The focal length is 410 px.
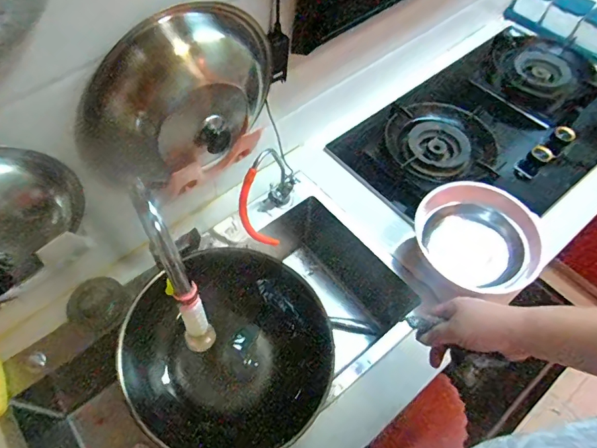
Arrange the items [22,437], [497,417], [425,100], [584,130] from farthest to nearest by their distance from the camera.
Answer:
[584,130] > [425,100] > [497,417] > [22,437]

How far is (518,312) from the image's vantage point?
53.4 cm

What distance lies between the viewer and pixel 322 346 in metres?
0.718

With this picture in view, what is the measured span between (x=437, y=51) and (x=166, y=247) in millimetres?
1297

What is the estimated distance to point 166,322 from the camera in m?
0.662

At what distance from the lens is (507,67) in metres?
1.099

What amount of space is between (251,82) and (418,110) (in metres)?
0.515

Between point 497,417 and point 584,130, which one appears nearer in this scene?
point 497,417

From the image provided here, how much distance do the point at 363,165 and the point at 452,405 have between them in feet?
1.683

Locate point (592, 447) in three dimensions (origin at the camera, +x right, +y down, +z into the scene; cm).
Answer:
(21.2, 16.2, 33.2)

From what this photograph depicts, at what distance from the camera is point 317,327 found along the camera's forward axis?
0.724 metres

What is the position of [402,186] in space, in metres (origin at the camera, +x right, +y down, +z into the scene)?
(0.227, -0.085, 0.948)

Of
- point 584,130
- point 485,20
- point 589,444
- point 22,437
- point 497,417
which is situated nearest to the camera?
point 589,444

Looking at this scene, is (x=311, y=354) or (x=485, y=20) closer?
(x=311, y=354)

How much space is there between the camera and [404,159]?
0.937 metres

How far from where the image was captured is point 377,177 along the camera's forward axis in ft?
3.169

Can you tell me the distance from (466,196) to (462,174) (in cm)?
9.9

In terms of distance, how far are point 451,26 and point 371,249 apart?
2.985 feet

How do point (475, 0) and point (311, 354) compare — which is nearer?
point (311, 354)

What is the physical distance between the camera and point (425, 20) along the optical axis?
1.390m

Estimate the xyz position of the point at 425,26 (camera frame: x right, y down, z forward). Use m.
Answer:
(0.414, -0.655, 1.400)

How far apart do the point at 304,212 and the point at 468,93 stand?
1.852 feet

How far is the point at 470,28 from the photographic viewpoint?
4.473 feet
